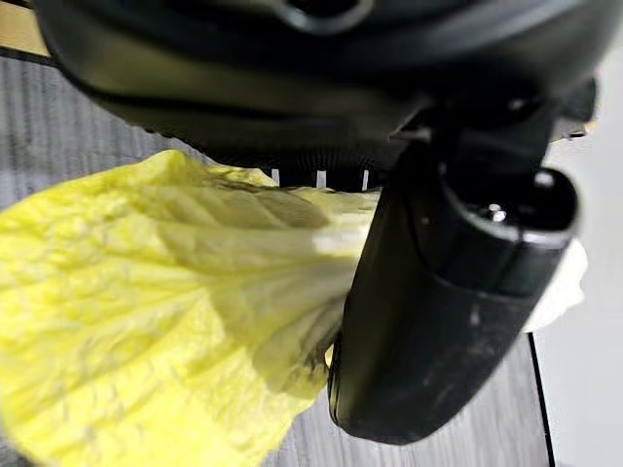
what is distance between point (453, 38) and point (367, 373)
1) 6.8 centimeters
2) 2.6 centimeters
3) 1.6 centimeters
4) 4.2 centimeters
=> 1) 6.8 centimeters
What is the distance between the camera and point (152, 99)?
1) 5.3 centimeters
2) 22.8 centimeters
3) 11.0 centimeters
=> 1) 5.3 centimeters
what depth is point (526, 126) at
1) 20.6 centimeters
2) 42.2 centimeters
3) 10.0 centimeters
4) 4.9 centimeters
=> 4) 4.9 centimeters
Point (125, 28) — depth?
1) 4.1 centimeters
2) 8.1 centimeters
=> 1) 4.1 centimeters
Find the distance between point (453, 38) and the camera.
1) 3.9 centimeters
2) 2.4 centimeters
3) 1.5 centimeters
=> 1) 3.9 centimeters
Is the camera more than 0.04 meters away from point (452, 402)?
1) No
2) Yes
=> 2) Yes
